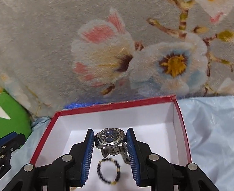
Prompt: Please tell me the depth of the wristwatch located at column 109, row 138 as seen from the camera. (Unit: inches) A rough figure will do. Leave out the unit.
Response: 5

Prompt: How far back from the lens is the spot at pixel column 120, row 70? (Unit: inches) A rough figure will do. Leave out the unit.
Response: 13

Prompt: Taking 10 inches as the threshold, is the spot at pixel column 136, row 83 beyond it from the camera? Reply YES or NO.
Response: YES

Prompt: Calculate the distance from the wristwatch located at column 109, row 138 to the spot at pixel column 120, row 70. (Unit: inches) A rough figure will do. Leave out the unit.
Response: 9

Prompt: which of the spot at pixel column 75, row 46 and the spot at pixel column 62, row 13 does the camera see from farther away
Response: spot at pixel column 75, row 46

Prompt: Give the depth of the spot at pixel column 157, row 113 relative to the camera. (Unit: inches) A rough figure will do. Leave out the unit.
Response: 12

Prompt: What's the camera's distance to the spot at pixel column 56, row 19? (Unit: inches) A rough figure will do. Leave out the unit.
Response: 9

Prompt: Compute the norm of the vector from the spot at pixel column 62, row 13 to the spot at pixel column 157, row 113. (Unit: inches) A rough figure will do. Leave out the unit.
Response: 12

